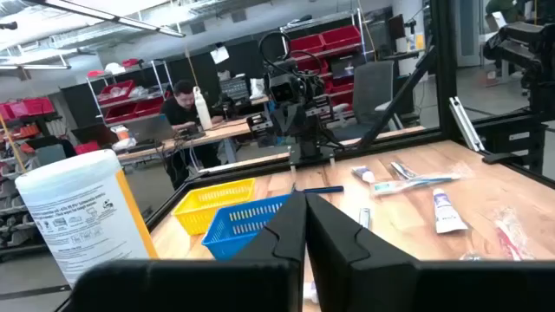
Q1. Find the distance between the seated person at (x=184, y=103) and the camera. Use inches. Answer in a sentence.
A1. The z-distance from the camera to the seated person at (x=184, y=103) is 102.0 inches.

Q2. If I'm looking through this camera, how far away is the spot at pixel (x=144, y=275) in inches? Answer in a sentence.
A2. Measured from the camera, the spot at pixel (x=144, y=275) is 1.4 inches away.

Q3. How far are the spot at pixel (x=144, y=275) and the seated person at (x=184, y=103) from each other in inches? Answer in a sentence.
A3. From the spot at pixel (x=144, y=275) to the seated person at (x=184, y=103) it is 108.2 inches.

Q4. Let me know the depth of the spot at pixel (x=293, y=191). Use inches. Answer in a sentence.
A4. From the lens, the spot at pixel (x=293, y=191) is about 24.6 inches away.

